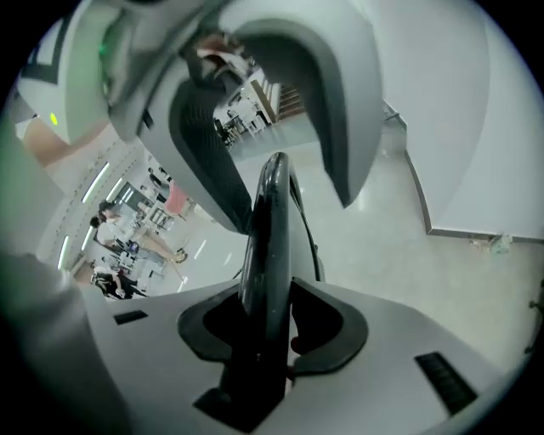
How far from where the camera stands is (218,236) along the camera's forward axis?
1825 millimetres

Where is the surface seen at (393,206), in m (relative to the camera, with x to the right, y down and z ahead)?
(1.037, -0.080, 0.881)

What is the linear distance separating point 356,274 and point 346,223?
1.463ft

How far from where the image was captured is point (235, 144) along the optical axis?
370.5 cm

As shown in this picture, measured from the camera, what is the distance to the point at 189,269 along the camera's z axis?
1719 mm

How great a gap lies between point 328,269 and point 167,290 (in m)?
2.640

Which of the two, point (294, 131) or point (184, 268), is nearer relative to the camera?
point (184, 268)

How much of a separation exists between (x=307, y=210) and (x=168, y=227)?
4386 mm

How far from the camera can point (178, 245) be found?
2.384 metres

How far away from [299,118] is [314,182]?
2.024 metres

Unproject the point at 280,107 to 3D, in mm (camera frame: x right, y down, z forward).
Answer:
(178, -3176, 3096)

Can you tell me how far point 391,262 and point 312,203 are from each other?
901 millimetres

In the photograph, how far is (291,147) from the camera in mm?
1741

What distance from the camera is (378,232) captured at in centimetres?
85.6

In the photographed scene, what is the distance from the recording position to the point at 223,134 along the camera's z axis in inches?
155.69

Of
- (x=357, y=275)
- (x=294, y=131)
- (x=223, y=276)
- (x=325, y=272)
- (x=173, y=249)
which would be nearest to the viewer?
(x=357, y=275)

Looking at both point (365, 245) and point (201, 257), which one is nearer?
point (365, 245)

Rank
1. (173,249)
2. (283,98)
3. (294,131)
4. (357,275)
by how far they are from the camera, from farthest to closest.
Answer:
(283,98)
(173,249)
(294,131)
(357,275)

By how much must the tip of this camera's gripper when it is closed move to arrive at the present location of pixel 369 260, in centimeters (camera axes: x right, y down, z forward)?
(69.8, 27.2, 68.4)

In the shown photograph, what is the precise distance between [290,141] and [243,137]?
2.799 meters

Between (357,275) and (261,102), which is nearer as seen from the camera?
(357,275)

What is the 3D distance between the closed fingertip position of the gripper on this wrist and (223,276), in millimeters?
1517

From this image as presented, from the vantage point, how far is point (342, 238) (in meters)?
0.985

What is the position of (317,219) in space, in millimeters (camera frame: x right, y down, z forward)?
(412, 35, 1206)

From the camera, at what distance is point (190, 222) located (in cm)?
268.2

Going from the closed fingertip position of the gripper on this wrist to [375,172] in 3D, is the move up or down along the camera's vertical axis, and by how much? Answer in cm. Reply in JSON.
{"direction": "up", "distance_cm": 52.3}

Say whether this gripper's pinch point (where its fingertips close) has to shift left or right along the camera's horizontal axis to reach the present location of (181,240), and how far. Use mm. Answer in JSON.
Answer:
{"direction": "left", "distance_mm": 2049}
